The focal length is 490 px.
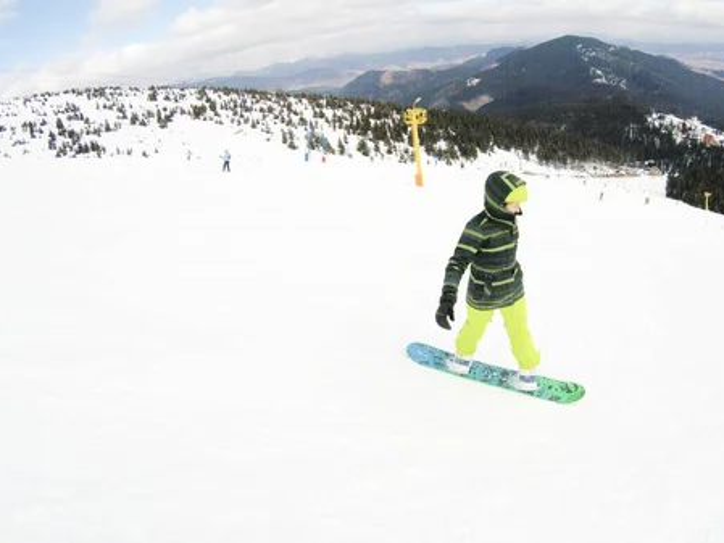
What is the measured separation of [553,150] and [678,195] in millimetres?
22562

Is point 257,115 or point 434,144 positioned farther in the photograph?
point 434,144

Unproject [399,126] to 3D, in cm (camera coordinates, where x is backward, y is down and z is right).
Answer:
(-3521, -1045, 273)

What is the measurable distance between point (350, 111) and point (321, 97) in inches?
162

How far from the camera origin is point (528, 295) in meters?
7.45

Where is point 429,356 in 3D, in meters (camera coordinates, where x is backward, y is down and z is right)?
(-5.04, 0.89, 0.71)

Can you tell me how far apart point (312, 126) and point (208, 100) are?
7608 mm

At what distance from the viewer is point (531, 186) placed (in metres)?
17.1

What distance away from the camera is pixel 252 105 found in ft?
104

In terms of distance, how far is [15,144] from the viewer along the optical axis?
19650 mm

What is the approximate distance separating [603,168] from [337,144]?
60.4m

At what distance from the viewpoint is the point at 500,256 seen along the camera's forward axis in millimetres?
4347

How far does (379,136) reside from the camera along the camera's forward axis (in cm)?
3155

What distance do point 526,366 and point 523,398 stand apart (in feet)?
0.99

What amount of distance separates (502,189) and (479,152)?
138 feet

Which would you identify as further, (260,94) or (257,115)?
(260,94)

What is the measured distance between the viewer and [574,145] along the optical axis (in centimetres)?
7421

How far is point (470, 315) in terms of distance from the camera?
471 centimetres

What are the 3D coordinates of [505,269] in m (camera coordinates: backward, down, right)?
(-4.38, -0.01, 1.31)

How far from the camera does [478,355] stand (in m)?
5.46
